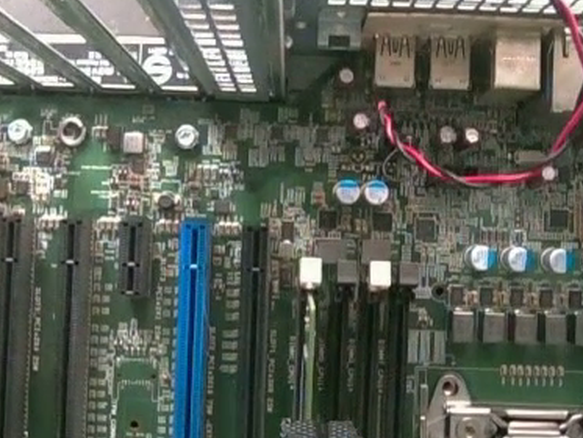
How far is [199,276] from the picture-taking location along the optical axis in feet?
0.674

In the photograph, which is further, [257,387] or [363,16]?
[257,387]

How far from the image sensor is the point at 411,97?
0.214m

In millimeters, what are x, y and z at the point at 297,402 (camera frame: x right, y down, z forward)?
(2, 63, 210)

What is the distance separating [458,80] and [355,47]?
0.036 metres

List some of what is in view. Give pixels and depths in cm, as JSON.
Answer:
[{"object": "white latch", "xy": [307, 272], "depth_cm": 19.6}]

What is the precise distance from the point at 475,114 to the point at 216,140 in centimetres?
9.1

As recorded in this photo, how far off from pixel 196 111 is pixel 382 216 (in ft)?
0.245

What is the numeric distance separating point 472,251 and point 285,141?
74 mm

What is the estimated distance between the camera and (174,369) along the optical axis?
21.3cm

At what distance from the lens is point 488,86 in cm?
19.3

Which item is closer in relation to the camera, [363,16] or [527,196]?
[363,16]

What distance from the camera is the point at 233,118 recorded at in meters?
0.216

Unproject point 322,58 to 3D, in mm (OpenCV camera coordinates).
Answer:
(10, -54, 205)

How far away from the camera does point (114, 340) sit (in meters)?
0.214

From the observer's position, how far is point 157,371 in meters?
0.214

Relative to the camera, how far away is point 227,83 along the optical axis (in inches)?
7.52

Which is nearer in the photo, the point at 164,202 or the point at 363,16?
the point at 363,16
